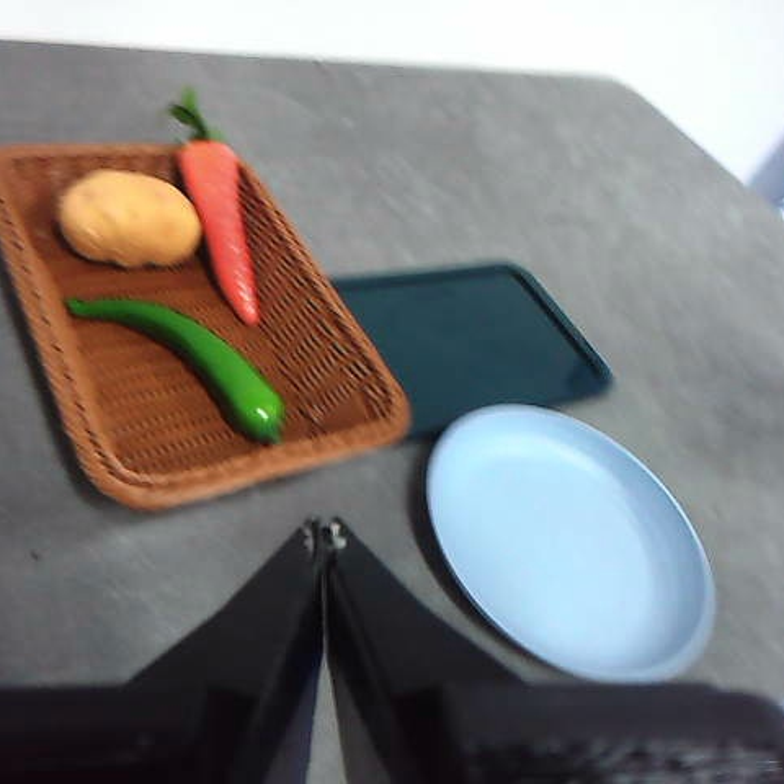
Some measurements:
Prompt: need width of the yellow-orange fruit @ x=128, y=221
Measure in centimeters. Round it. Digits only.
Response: 6

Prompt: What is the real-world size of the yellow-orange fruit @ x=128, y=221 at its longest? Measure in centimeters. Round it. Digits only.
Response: 9

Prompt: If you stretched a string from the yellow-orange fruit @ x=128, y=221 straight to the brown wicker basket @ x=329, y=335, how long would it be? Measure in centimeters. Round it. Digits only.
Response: 15

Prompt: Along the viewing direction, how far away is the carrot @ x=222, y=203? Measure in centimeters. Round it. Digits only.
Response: 52

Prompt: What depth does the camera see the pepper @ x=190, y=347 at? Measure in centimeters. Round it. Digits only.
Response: 46

